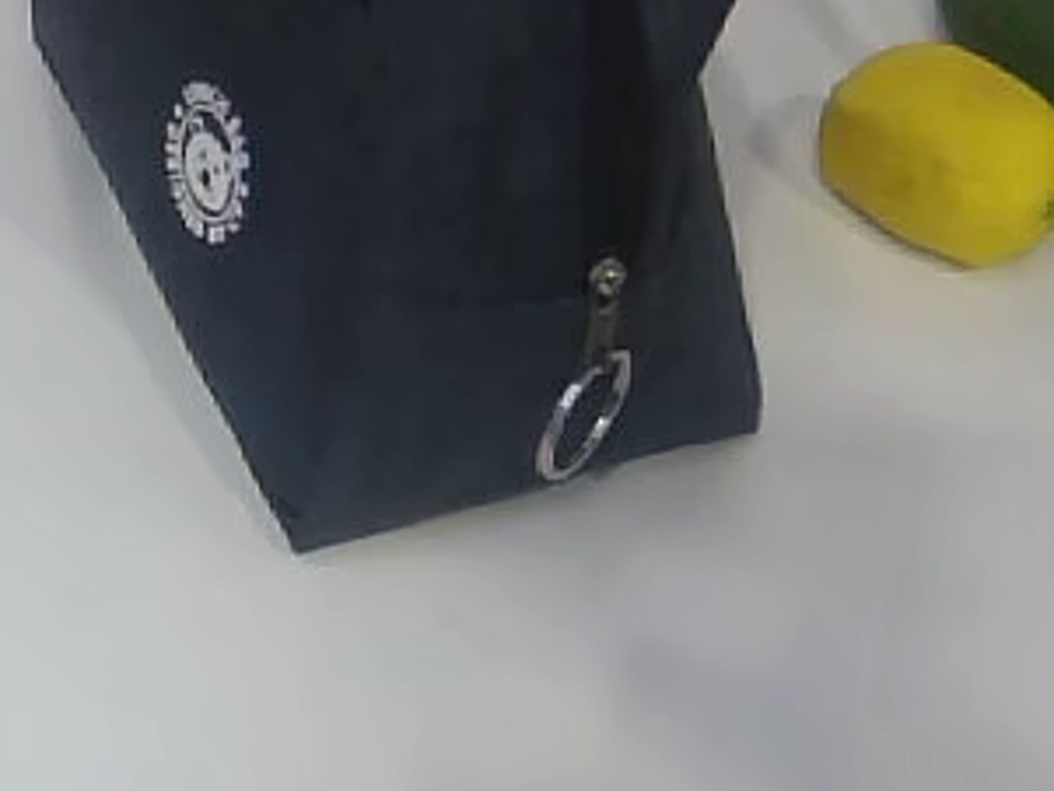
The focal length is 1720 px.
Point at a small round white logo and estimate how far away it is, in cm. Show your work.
Location: (211, 162)
Edges: (198, 81), (216, 244)
Size in pixels = √((216 − 198)² + (244 − 81)²) = 164 px
True size ≈ 3.4 cm
Distance = focal length × true size ÷ size in pixels = 1720 × 3.4 ÷ 164 = 35.7 cm
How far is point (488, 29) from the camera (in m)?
0.302
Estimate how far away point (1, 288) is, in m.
0.426
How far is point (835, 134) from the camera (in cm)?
44.1
